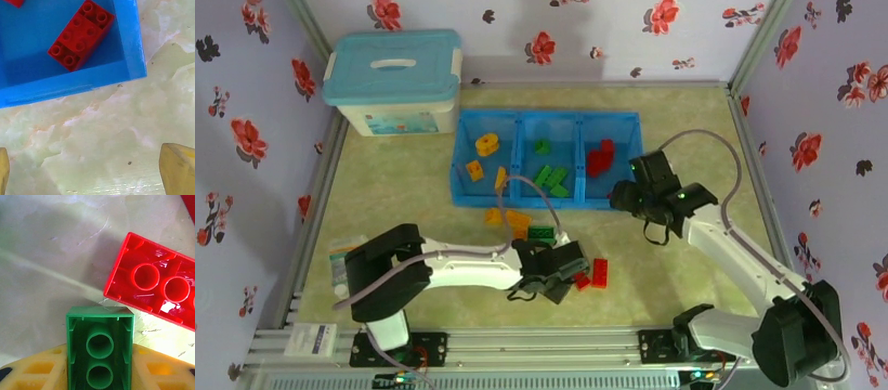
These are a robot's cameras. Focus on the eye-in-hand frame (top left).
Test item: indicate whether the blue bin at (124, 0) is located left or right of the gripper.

Right.

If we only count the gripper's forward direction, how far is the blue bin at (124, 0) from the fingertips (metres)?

About 0.041 m.

